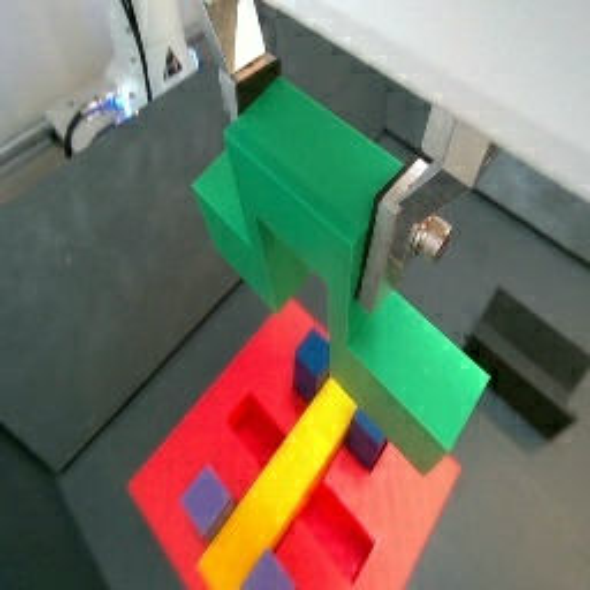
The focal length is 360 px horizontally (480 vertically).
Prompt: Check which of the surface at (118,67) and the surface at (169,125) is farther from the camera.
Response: The surface at (118,67)

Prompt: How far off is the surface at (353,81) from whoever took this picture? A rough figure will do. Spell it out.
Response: Sixty-one centimetres

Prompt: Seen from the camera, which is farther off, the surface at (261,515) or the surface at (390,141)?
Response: The surface at (390,141)

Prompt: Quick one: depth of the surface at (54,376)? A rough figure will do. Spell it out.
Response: Thirty-nine centimetres

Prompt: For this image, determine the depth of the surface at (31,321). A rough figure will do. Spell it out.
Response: Thirty-eight centimetres

